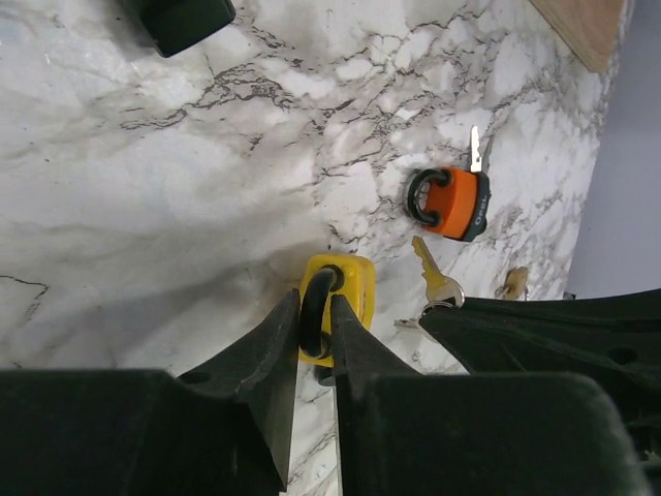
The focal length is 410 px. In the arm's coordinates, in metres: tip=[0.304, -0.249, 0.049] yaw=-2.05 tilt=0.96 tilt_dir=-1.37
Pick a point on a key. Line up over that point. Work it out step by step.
Key: pixel (444, 289)
Spot straight below the gripper: (257, 279)
Offset right in the image ≈ 0.073 m
Offset up in the image ≈ -0.014 m
Image right, in the arm's axes = (cos(yaw), sin(yaw)) = (cos(-2.05), sin(-2.05)) = (-0.461, -0.887)
Image up, in the arm's axes = (-sin(yaw), cos(yaw)) = (0.887, -0.461)
Move = offset right * image right + offset up * image up = 0.073 * (-0.461, -0.887) + (-0.014) * (0.887, -0.461) = (-0.046, -0.058) m
Target = tip + move = (0.304, -0.249) + (-0.046, -0.058) = (0.258, -0.307) m
Length of the move = sqrt((-0.046)^2 + (-0.058)^2) = 0.074 m
Lined up to begin with (within 0.02 m)? 0.074 >= 0.02, so no
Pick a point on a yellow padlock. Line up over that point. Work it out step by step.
Yellow padlock: pixel (356, 273)
Spot straight below the gripper: (257, 279)
Offset right in the image ≈ 0.027 m
Offset up in the image ≈ 0.004 m
Image right, in the arm's axes = (cos(yaw), sin(yaw)) = (cos(-2.05), sin(-2.05)) = (-0.461, -0.887)
Image up, in the arm's axes = (-sin(yaw), cos(yaw)) = (0.887, -0.461)
Move = offset right * image right + offset up * image up = 0.027 * (-0.461, -0.887) + 0.004 * (0.887, -0.461) = (-0.009, -0.026) m
Target = tip + move = (0.304, -0.249) + (-0.009, -0.026) = (0.295, -0.275) m
Length of the move = sqrt((-0.009)^2 + (-0.026)^2) = 0.028 m
Lined up to begin with (within 0.02 m)? 0.028 >= 0.02, so no
